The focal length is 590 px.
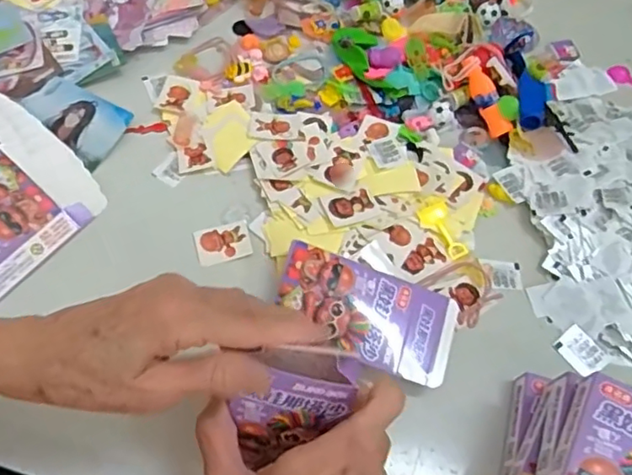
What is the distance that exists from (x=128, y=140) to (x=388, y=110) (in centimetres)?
22.2

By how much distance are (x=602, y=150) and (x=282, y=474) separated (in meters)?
0.373

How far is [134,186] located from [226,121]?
0.093m

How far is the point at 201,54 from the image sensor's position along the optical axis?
528mm

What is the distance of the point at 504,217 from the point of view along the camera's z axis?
475 mm

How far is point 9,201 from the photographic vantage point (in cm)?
41.2

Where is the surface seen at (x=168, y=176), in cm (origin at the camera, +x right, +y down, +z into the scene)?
(-11.8, -4.9, 46.3)

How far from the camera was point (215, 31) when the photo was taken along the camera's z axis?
1.786 feet

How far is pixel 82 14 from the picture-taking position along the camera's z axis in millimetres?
516

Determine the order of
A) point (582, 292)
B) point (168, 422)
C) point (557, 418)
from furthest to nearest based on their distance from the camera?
point (582, 292) > point (168, 422) > point (557, 418)

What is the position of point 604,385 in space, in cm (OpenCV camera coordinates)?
(15.3, 7.9, 32.2)

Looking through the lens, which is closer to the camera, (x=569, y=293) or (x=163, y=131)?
(x=569, y=293)

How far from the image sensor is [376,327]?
0.397 meters

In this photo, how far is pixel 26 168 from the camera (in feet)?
1.385

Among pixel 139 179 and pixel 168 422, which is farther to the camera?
pixel 139 179

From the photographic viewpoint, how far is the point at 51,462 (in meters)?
0.355

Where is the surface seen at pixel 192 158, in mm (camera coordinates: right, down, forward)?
(-100, -64, 469)

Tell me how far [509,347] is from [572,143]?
18.7 cm

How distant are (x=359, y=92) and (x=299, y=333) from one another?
11.43 inches

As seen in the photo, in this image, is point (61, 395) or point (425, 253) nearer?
point (61, 395)

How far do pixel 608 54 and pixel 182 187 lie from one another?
449 mm

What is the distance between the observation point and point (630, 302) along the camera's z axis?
0.428 meters

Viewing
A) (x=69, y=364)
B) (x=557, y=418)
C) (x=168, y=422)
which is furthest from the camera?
(x=168, y=422)
